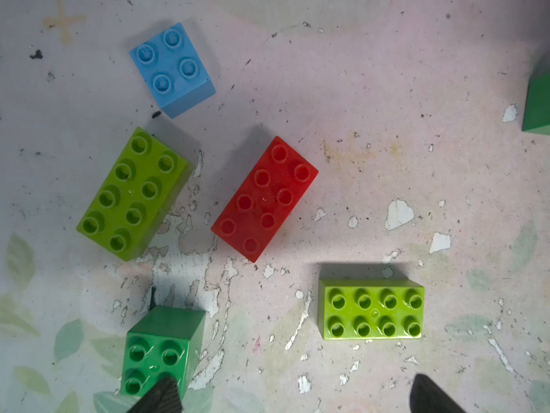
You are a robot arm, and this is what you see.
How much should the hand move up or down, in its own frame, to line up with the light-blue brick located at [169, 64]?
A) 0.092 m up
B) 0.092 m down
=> A)
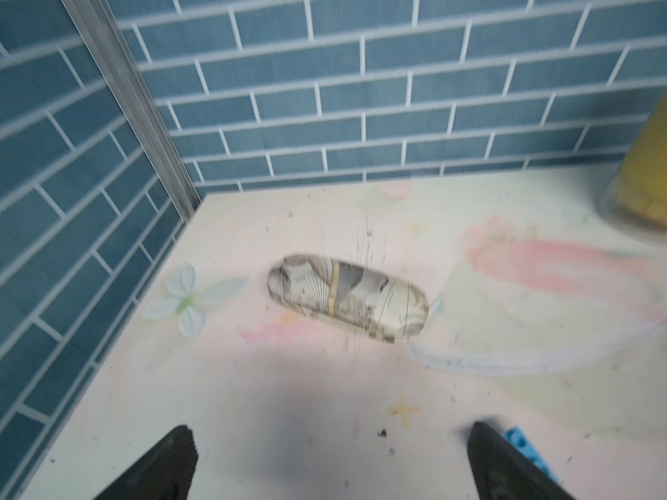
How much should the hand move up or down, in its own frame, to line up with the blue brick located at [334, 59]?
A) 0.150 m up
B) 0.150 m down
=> A)
